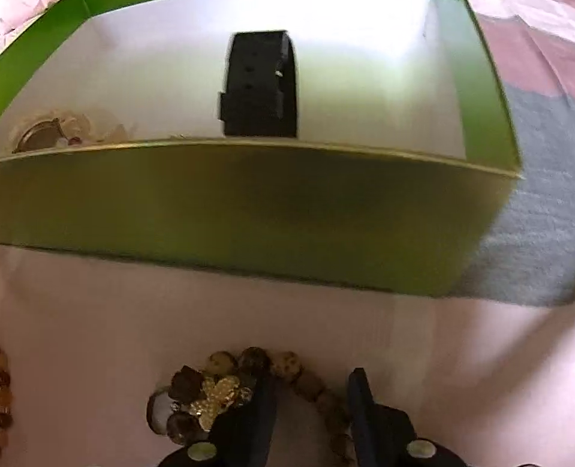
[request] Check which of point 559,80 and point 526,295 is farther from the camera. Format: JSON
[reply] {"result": "point 559,80"}
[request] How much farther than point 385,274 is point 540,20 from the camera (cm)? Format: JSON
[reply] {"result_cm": 13.9}
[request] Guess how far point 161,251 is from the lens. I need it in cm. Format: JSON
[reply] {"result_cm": 14.1}
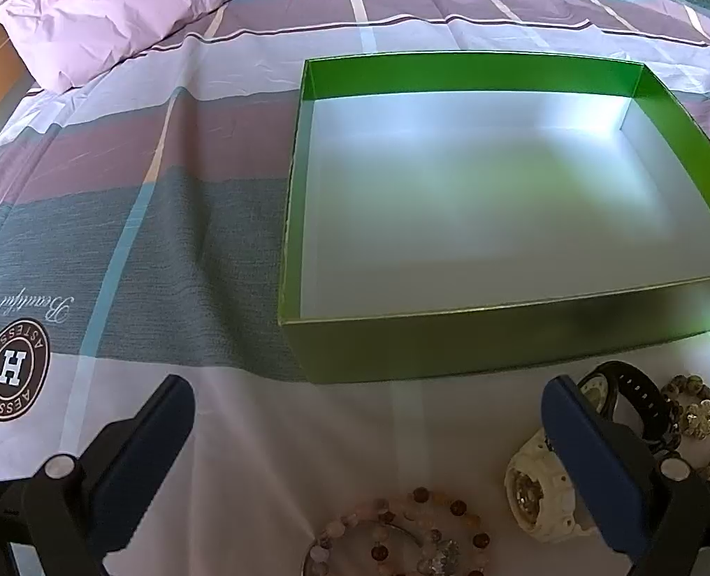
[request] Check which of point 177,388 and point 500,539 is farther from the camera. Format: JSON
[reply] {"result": "point 500,539"}
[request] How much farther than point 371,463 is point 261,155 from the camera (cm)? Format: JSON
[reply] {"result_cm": 12.6}
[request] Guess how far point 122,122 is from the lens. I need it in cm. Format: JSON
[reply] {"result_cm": 37.7}
